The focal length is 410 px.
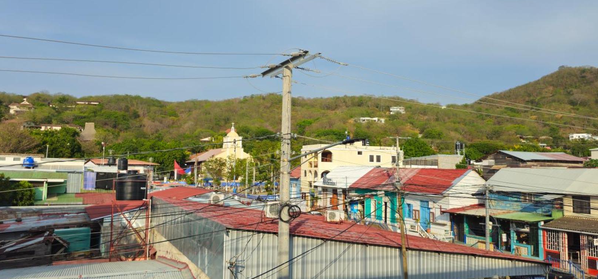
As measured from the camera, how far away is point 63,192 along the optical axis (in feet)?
139

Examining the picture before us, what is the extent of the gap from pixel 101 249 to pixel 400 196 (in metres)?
22.7

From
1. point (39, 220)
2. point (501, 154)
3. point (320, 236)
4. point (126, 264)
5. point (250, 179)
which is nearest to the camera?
point (320, 236)

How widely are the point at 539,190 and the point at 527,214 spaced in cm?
228

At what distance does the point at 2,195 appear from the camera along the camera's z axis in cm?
3431

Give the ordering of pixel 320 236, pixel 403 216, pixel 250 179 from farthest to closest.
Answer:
pixel 250 179 → pixel 403 216 → pixel 320 236

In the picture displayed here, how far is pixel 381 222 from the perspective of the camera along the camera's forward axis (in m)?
36.2

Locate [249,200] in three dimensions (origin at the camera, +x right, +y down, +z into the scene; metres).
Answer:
(-3.20, 3.93, 26.49)

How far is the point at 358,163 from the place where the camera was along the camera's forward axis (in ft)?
198

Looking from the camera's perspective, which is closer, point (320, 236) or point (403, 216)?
point (320, 236)

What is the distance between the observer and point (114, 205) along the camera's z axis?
26.3m

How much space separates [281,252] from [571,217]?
1052 inches

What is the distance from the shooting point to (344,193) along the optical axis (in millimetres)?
42881

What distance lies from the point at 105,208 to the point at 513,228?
28.9 meters

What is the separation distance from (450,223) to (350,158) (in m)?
26.3

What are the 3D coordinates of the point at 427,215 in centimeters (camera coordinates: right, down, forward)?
(1111, 656, 3533)

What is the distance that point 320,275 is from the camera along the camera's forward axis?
12808 millimetres

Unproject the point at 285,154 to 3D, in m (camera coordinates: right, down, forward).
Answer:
(-0.34, 0.39, 10.60)

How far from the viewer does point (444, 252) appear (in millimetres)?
14530

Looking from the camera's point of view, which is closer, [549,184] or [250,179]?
[549,184]

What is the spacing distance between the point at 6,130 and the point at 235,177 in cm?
3994

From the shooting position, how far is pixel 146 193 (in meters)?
31.1

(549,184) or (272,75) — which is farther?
(549,184)
